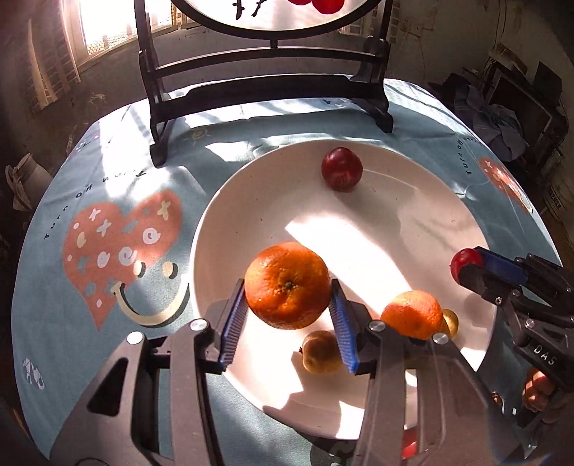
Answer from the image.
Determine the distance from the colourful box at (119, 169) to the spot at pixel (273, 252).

This photo doesn't show any colourful box.

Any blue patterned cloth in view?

yes

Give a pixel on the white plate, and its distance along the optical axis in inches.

(412, 222), 7.7 inches

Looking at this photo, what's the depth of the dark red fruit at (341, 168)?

7.5 inches

